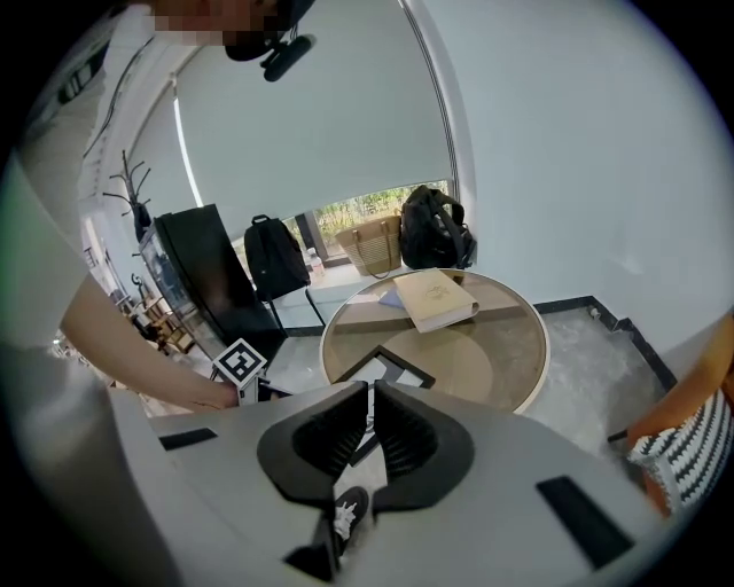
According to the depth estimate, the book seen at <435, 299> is 45.0 centimeters from the camera.
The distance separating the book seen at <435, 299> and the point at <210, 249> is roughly 120.0 centimeters.
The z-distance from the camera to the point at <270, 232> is 97.4 centimeters.
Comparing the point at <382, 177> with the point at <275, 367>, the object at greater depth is the point at <275, 367>.
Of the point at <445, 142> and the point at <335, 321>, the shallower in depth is the point at <335, 321>.
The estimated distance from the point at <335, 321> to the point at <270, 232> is 81.1 centimeters.
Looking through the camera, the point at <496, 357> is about 33.2 centimeters away.
